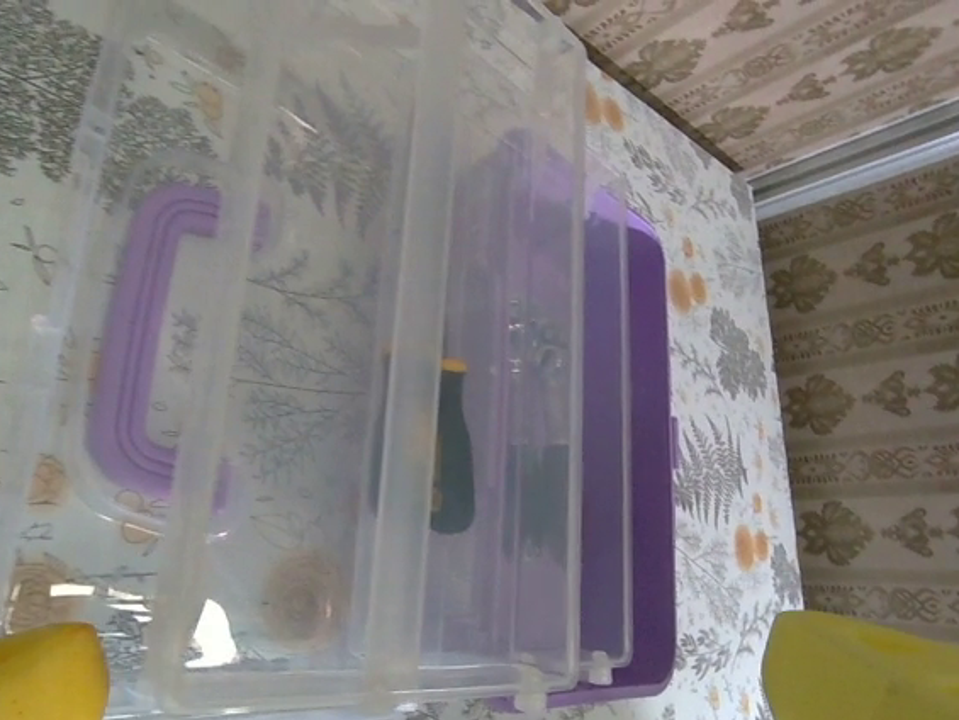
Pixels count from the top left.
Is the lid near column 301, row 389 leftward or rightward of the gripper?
left

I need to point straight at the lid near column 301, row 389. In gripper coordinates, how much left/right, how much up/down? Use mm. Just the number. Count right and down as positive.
(-57, 51)

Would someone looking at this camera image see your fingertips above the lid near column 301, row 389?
no

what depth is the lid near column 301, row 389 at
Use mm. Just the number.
298

